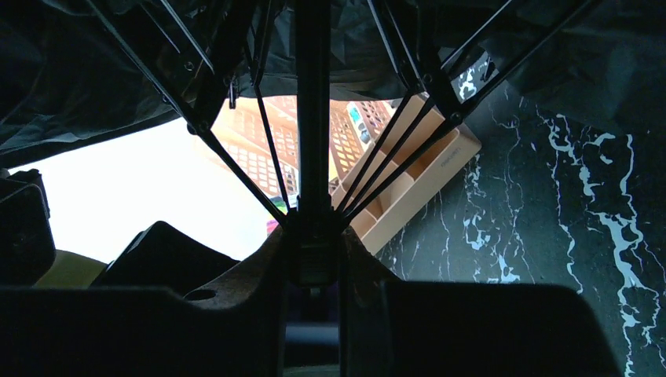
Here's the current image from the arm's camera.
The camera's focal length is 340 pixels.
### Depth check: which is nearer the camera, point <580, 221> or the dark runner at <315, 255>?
The dark runner at <315, 255>

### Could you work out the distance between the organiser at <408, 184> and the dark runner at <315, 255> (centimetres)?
35.1 centimetres

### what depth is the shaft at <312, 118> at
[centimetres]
11.8 centimetres

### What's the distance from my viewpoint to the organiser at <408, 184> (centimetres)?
46.2 centimetres

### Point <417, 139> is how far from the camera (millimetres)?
464 millimetres

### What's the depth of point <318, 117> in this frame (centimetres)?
11.9 centimetres

